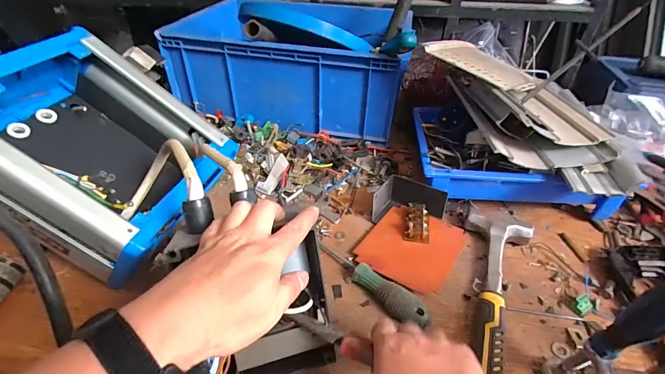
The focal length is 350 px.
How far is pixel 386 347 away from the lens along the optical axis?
0.879ft

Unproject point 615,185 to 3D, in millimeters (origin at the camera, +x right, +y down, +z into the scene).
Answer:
(369, -2, 451)

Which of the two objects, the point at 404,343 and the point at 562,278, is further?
the point at 562,278

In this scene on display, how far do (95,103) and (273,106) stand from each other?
0.300 m

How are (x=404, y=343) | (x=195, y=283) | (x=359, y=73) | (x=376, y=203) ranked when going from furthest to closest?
(x=359, y=73), (x=376, y=203), (x=404, y=343), (x=195, y=283)

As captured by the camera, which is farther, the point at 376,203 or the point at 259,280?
the point at 376,203

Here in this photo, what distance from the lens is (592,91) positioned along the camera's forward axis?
88.8 centimetres

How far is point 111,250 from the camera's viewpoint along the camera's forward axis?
0.370 metres

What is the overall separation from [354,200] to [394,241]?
0.368 ft

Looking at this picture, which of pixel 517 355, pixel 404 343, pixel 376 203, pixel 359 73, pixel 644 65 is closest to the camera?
pixel 404 343

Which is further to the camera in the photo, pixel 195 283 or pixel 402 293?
pixel 402 293

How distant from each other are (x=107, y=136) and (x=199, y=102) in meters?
0.245

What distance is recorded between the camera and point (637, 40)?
129.9 cm

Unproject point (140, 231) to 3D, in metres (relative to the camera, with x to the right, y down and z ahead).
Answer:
(-0.207, 0.048, 0.373)

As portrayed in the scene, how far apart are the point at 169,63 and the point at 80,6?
3.008ft

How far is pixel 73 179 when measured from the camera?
39.7cm

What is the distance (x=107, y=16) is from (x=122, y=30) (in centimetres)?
8.5

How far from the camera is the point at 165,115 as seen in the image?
513mm

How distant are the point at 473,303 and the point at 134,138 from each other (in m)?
0.535

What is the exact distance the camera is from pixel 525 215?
559mm

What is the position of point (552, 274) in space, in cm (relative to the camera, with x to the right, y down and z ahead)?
(30.4, 12.2, 47.9)

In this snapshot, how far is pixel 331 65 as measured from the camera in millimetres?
619

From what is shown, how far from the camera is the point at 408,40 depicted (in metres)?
0.532
